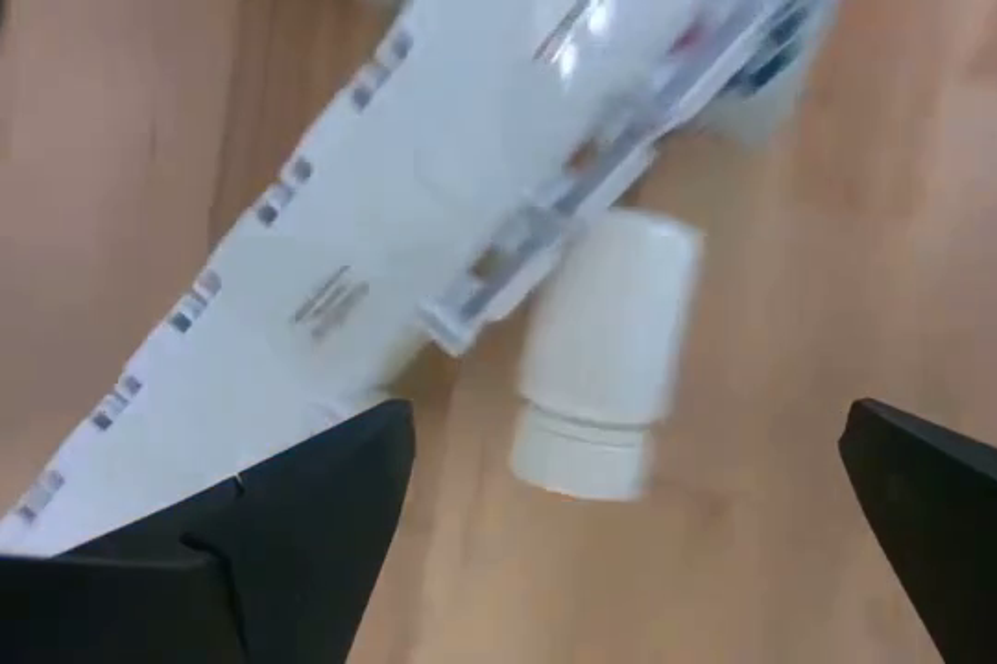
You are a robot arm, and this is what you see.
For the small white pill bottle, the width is 42 millimetres.
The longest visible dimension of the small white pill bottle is 82 millimetres.
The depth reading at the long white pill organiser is 142 millimetres.
